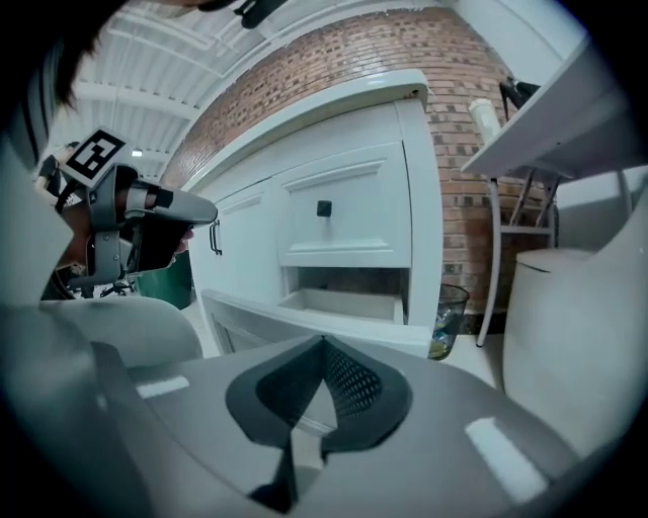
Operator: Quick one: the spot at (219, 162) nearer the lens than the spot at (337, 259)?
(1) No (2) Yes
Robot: 1
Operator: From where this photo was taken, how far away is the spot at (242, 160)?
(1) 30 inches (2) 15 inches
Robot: 2
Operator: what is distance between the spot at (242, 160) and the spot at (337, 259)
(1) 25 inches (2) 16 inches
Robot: 2
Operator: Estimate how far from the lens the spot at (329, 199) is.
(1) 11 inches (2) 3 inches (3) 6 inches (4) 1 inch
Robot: 1
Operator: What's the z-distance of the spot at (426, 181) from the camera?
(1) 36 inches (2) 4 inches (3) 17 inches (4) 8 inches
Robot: 4
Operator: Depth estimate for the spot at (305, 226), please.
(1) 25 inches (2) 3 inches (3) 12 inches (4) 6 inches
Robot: 3
